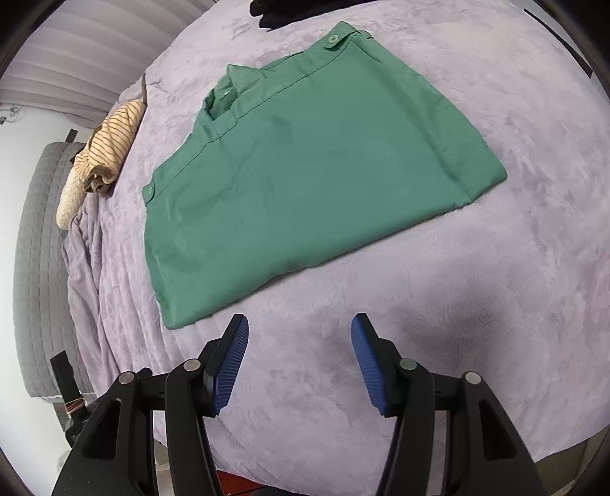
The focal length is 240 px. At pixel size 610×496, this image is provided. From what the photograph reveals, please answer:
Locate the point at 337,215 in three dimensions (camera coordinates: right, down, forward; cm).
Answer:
(3.8, -4.3, 22.5)

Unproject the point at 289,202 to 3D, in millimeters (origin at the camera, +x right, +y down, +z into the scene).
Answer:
(-10, -64, 255)

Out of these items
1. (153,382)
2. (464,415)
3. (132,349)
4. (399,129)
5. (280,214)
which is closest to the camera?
(464,415)

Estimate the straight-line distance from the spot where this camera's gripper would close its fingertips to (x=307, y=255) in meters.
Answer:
0.110

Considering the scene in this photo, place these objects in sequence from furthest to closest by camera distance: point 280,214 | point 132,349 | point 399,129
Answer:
point 132,349 → point 280,214 → point 399,129

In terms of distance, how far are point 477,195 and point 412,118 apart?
101 mm

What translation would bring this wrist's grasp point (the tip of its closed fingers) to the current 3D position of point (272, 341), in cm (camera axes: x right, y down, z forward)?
(-3.0, 5.4, 12.0)

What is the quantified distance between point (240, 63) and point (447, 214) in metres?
0.446

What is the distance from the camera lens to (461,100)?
0.527 ft

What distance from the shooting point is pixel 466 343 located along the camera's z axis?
0.499ft

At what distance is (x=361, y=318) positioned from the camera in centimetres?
10.9

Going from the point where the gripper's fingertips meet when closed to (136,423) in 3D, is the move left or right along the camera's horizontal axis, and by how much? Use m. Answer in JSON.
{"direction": "left", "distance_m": 0.053}

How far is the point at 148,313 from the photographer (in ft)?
1.333

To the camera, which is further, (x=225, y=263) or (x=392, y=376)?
(x=225, y=263)

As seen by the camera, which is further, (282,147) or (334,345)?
(282,147)

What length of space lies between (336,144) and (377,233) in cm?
11.0

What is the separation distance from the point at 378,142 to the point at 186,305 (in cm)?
33.8

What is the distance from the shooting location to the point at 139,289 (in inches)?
17.37

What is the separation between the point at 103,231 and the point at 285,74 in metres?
0.837

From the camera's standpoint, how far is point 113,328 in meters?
0.548

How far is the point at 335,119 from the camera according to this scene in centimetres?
23.3

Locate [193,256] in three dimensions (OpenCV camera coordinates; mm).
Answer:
(-159, -5, 328)

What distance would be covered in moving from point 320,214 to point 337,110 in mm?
131

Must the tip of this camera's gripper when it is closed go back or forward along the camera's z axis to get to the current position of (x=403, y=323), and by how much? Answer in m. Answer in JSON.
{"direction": "forward", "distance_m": 0.055}

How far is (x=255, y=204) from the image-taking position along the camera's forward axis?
0.914 ft

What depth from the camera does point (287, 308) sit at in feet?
0.799

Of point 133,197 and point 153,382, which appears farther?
point 133,197
